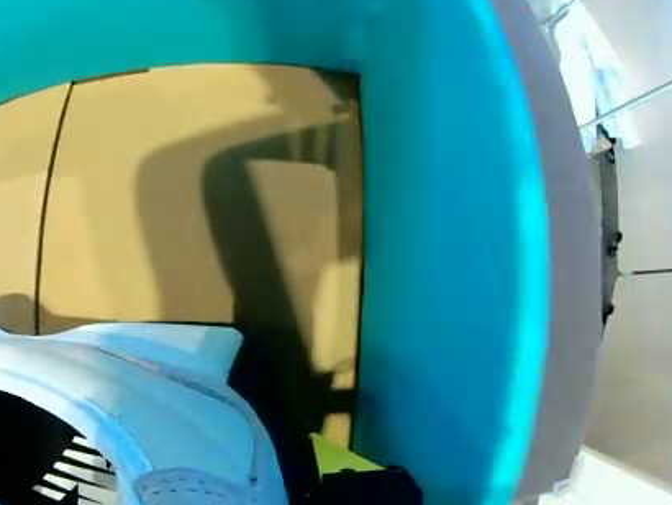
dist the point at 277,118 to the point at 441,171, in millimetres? 130 mm
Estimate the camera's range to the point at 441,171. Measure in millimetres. 115 mm
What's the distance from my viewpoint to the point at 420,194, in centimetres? 13.2 cm
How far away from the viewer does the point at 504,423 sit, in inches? 2.7 in
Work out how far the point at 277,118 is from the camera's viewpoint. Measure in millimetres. 208 mm
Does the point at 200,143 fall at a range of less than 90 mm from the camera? no
